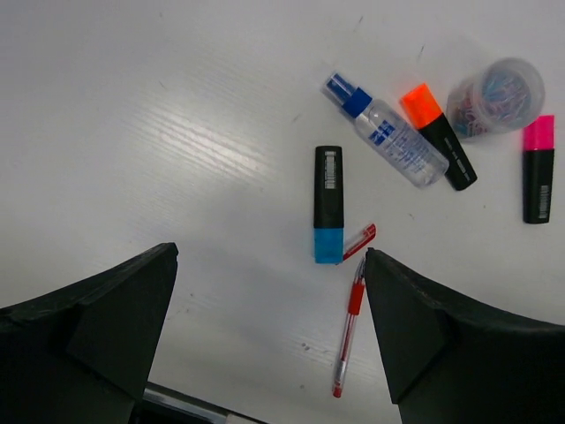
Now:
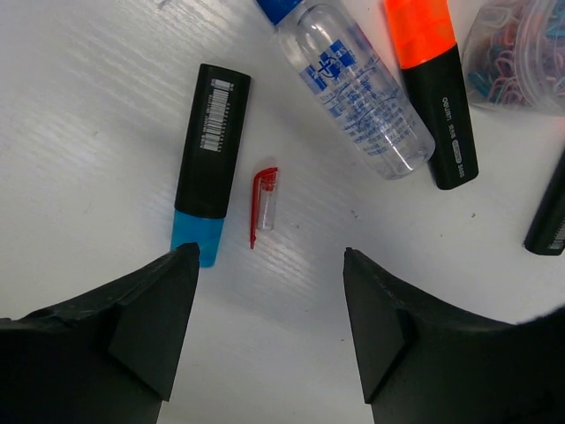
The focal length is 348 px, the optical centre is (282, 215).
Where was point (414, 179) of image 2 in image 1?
[441, 189]
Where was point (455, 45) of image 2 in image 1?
[442, 113]
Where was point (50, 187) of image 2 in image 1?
[236, 228]
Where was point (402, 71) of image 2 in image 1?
[418, 130]
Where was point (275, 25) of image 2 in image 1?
[355, 118]
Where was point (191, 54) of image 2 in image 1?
[308, 144]
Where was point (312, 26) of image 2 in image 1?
[374, 115]
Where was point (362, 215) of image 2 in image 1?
[416, 216]
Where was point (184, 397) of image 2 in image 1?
[320, 384]
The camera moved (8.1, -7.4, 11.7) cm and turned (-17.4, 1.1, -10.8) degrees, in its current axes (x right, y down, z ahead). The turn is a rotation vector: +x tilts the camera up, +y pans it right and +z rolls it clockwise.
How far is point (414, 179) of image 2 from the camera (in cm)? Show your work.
Same point in image 1: (441, 189)
Lens distortion: small
With the camera's turn undone = (441, 189) rotated by (17.4, -1.1, 10.8) degrees = (454, 111)
Parallax in y = 111 - 179 = -68 px
Pixels from centre = 111 - 215 = -104 px
Depth = (focal length * move down - pixels from centre * move ahead) / parallax = (348 * (-7.4) - (-104) * 11.7) / (-68) = (-2575.2 - (-1216.8)) / (-68) = -1358.4 / (-68) = 20.0 cm
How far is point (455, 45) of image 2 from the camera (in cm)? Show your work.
Same point in image 1: (442, 113)
Lens distortion: small
With the camera's turn undone = (442, 113) rotated by (17.4, -1.1, 10.8) degrees = (484, 23)
Parallax in x = 484 - 455 = 29 px
Pixels from centre = 484 - 282 = 202 px
Depth = (focal length * move right - pixels from centre * move ahead) / parallax = (348 * 8.1 - 202 * 11.7) / 29 = (2818.8 - 2363.4) / 29 = 455.4 / 29 = 15.7 cm
